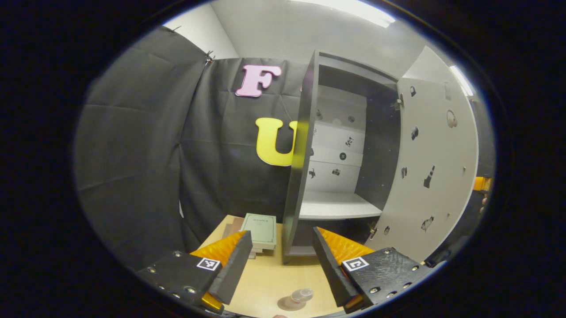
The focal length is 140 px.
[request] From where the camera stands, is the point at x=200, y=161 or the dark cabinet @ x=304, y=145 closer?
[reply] The dark cabinet @ x=304, y=145 is nearer the lens.
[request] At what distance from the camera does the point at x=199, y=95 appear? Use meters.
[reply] 0.775 m, roughly.
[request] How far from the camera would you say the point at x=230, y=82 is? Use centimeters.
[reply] Estimated at 81.6 cm.
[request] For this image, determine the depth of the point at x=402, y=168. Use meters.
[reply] 0.359 m.
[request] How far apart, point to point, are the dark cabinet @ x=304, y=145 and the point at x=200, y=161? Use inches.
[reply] 28.8 in or so.
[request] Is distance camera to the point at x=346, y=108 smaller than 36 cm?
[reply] No.
